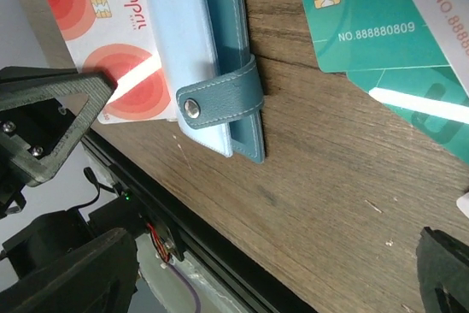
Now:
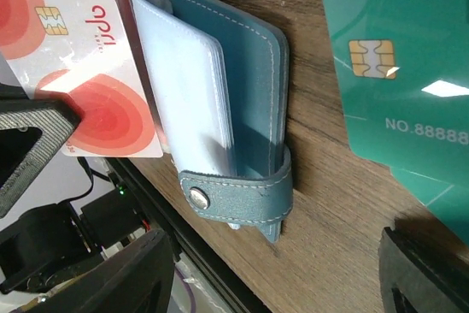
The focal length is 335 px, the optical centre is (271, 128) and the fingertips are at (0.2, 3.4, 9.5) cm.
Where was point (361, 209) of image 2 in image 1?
[332, 120]
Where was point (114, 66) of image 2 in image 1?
[142, 37]
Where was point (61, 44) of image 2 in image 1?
[105, 24]
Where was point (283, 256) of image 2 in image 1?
[279, 201]
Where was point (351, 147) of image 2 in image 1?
[320, 66]
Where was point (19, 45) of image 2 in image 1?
[75, 28]
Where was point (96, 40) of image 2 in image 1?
[131, 19]
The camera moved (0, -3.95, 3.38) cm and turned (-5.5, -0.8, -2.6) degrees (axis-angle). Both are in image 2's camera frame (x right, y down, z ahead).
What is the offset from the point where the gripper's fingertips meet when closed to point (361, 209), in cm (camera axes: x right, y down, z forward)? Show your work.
Match in image 1: (332, 120)
Lens distortion: small
Without the rotation = (332, 120) rotated by (5.5, 0.8, 2.6) degrees = (338, 91)
Parallax in y = 91 − 209 = -118 px
Pixels from centre = 91 − 128 = -37 px
Depth = (focal length × move down − pixels from centre × move ahead) / parallax = (335 × (-3.95) − (-37) × 3.38) / (-118) = (-1323.25 − (-125.06)) / (-118) = -1198.19 / (-118) = 10.2 cm
Right of the camera = (x − centre x) × depth / focal length = (361 − 271) × 10.2 / 335 = 2.7 cm
Down from the camera = (y − centre y) × depth / focal length = (209 − 128) × 10.2 / 335 = 2.5 cm
From the fingertips = (right, down, depth) − fingertips = (2.7, 2.5, 10.2) − (0.2, 3.4, 9.5) = (2.5, -0.9, 0.7) cm
Between the fingers? maybe
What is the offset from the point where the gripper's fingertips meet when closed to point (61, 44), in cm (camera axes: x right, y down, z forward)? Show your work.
Match in image 1: (105, 24)
Lens distortion: small
Without the rotation = (105, 24) rotated by (5.5, 0.8, 2.6) degrees = (111, -19)
Parallax in y = -19 − 44 = -63 px
Pixels from centre = -19 − 128 = -147 px
Depth = (focal length × move down − pixels from centre × move ahead) / parallax = (335 × (-3.95) − (-147) × 3.38) / (-63) = (-1323.25 − (-496.86)) / (-63) = -826.39 / (-63) = 13.1 cm
Right of the camera ≈ -8.4 cm
Down from the camera ≈ -3.3 cm
From the fingertips = (right, down, depth) − fingertips = (-8.4, -3.3, 13.1) − (0.2, 3.4, 9.5) = (-8.6, -6.7, 3.6) cm
Between the fingers? no
